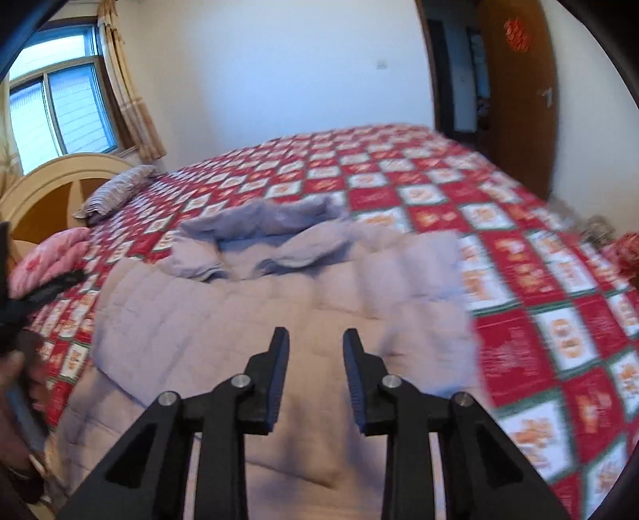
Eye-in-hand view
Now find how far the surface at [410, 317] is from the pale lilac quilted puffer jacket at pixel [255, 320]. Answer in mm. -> 137
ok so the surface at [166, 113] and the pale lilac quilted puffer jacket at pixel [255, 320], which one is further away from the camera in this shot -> surface at [166, 113]
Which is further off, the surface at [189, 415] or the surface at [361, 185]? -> surface at [361, 185]
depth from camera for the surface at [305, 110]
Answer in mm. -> 1743
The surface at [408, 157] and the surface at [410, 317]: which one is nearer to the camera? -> surface at [410, 317]
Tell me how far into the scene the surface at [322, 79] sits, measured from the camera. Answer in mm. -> 1556
